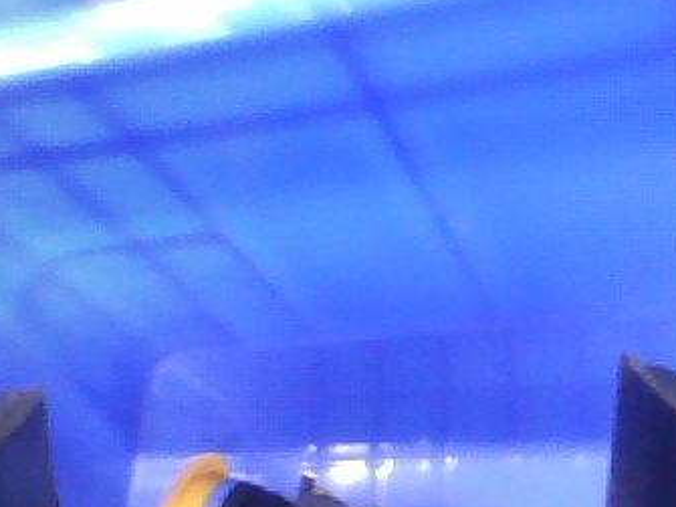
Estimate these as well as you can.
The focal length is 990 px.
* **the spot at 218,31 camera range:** 8.5 inches
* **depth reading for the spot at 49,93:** 9.3 inches
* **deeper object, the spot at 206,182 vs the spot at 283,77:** The spot at 206,182
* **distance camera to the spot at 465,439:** 12.7 inches
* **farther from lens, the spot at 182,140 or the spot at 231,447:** The spot at 231,447
